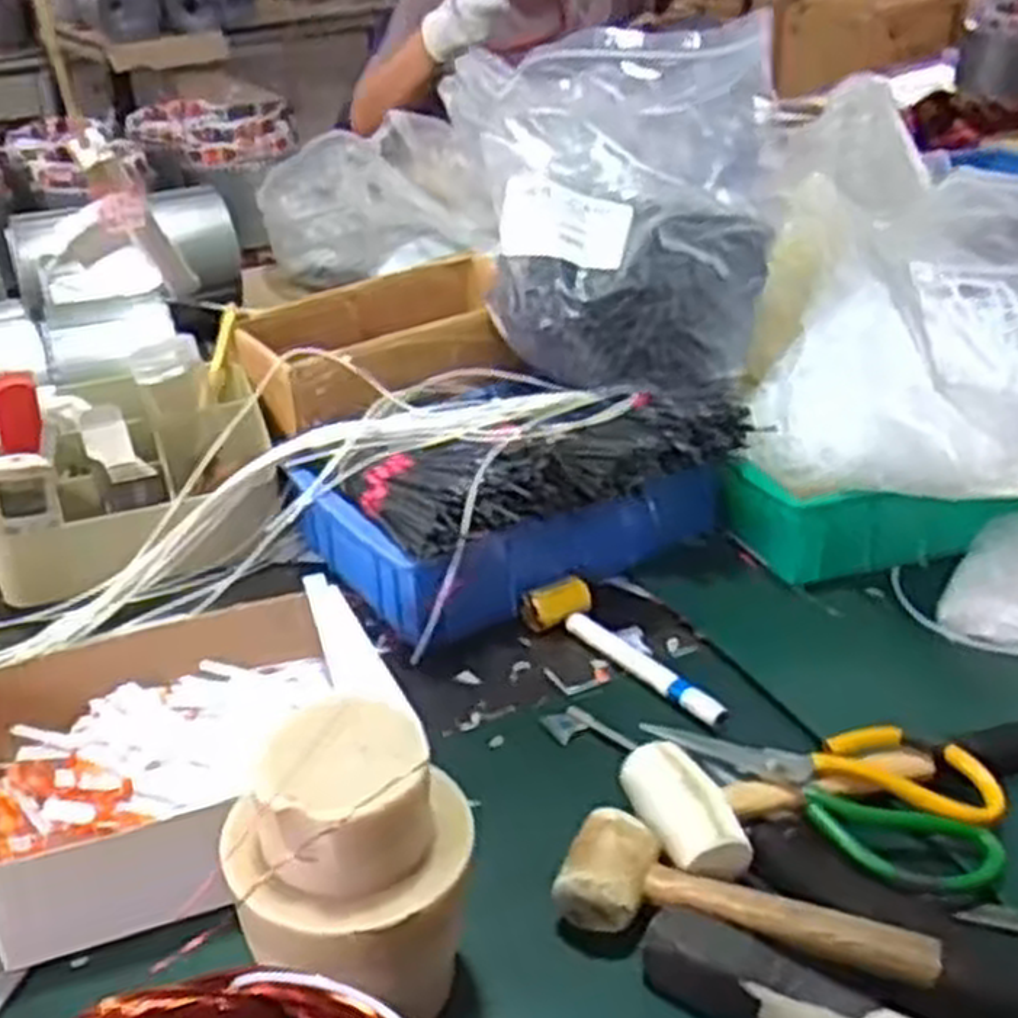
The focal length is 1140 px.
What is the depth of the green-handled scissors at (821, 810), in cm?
63.7
